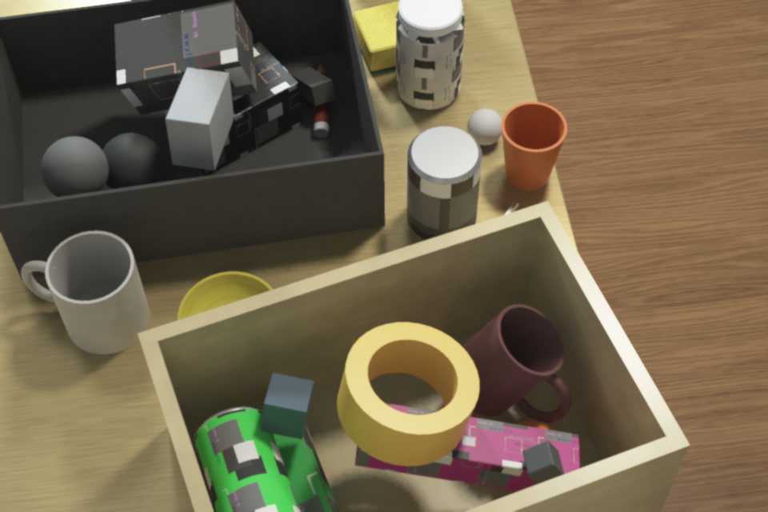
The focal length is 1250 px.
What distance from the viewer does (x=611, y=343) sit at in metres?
1.04

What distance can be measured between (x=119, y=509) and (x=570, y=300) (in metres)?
0.45

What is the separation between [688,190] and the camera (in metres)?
2.31

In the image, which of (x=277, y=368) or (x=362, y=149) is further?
(x=362, y=149)

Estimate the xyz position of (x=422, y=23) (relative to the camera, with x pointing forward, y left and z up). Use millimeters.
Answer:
(1307, -40, 244)

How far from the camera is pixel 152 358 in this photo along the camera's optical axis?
103.3 cm

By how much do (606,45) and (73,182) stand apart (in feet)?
5.04

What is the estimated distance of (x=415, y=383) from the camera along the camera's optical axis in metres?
1.21

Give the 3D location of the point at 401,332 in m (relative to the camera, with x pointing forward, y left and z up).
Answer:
(1.053, -0.015, -0.065)

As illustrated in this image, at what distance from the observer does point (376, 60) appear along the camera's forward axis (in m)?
1.42

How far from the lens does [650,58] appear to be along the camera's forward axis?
2503 mm

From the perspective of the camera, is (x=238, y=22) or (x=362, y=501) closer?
(x=362, y=501)

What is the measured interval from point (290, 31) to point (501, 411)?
533 mm

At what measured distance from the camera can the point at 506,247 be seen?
1133 mm

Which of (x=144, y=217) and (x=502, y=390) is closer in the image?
(x=502, y=390)

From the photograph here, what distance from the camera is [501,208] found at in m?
1.33

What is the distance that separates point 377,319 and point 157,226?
0.849 feet
